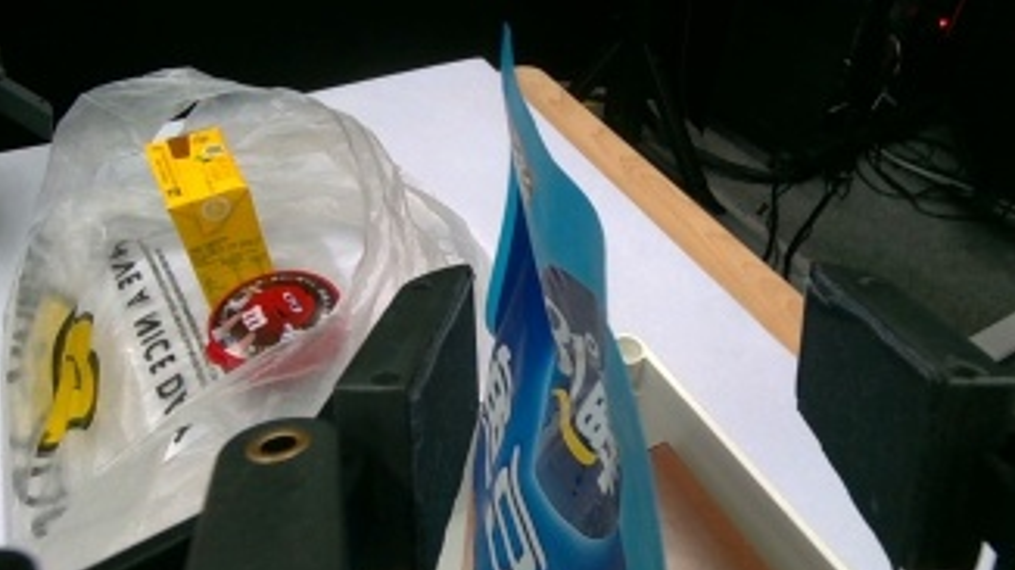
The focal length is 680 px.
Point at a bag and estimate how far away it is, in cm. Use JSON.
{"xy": [163, 356], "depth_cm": 40.3}
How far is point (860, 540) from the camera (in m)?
0.356
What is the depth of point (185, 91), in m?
0.427
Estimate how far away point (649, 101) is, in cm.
173.2
